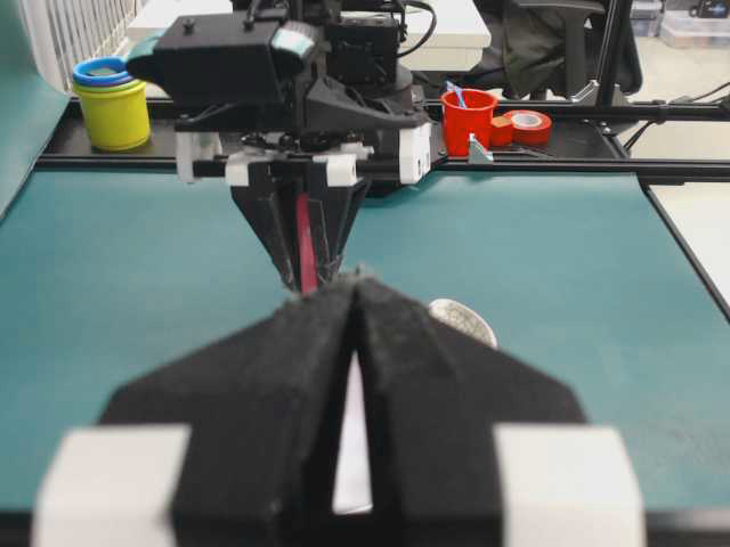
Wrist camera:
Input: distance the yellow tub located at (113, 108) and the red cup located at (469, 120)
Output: ~39.5 cm
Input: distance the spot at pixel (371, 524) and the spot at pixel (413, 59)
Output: ~119.2 cm
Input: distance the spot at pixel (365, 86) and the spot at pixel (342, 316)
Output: ~60.3 cm
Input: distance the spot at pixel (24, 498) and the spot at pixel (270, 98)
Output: ~29.6 cm
